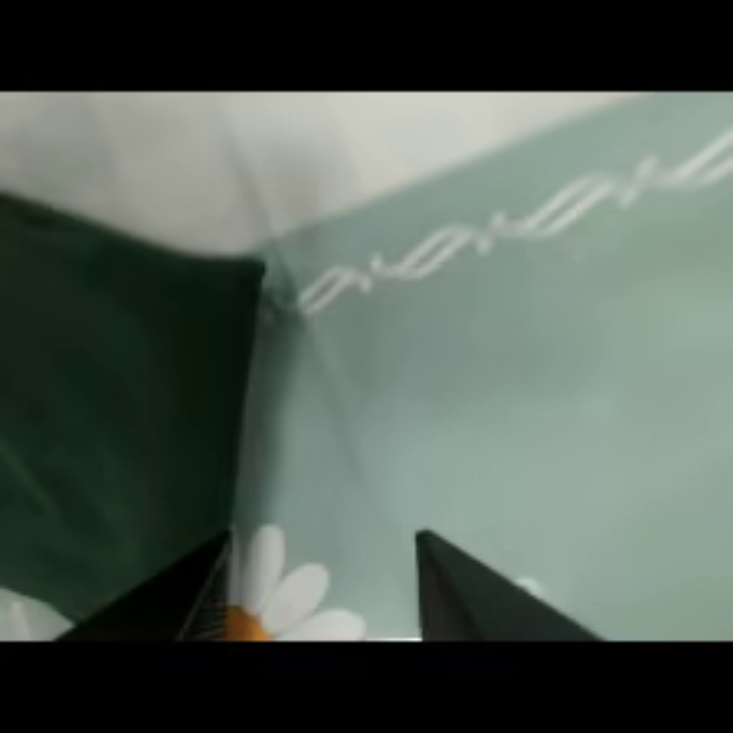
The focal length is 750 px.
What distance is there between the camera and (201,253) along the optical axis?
233 mm

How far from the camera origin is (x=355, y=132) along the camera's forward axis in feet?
0.639

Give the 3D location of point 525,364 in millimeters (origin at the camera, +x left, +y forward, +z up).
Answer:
(-52, 189, 11)

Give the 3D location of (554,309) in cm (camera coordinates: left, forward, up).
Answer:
(-5.7, 18.2, 2.4)

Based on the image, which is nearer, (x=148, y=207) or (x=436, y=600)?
(x=436, y=600)

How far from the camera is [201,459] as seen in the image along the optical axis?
0.243 m

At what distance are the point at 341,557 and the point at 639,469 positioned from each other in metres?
0.094

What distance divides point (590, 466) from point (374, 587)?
7.9 cm

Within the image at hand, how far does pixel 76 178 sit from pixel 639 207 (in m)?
0.176

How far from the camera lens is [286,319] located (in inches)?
8.78

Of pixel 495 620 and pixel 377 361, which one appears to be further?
pixel 377 361

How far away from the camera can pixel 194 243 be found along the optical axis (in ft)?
0.764

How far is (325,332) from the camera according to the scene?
0.713 feet

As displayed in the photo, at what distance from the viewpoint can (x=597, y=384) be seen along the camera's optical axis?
0.181 m

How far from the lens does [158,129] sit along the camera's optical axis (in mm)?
227

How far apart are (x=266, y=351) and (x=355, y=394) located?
0.106 feet

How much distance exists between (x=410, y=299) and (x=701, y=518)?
90 millimetres

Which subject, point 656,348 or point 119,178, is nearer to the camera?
point 656,348

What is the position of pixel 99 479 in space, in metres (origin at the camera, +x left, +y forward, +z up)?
(0.077, 0.265, -0.025)

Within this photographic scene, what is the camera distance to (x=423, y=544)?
18.6 centimetres

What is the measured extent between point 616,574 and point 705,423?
0.046m
